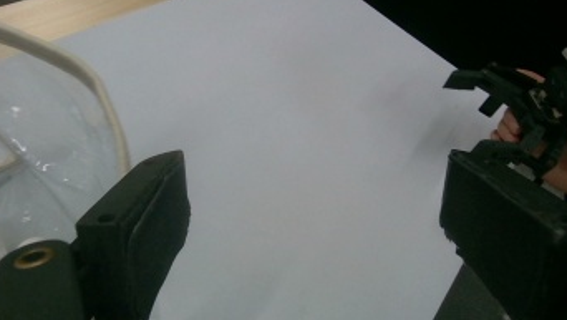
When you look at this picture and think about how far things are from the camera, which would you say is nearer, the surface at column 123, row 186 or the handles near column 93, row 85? The surface at column 123, row 186.
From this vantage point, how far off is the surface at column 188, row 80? 42.3 cm.
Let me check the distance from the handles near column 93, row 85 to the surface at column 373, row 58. 46.7 cm.
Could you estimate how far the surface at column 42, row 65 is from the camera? 37.9 cm.
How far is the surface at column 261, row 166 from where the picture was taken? 39.1 cm.
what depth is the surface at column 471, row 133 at 51.2 cm.
